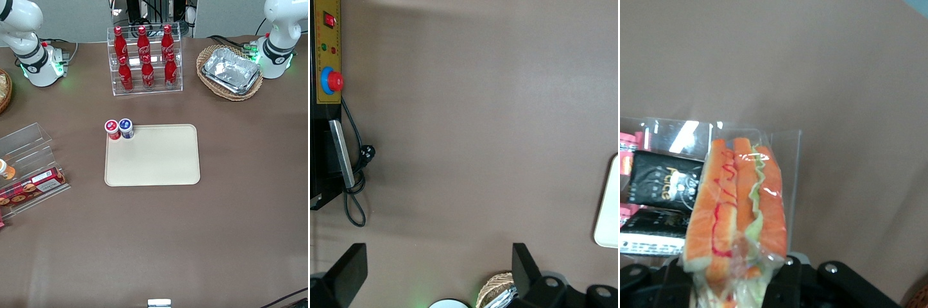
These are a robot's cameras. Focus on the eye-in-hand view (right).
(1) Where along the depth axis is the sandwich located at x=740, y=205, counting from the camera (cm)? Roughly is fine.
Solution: 14 cm
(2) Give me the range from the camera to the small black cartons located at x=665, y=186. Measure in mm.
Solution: 233 mm
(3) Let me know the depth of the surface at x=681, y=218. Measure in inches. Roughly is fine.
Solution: 10 in
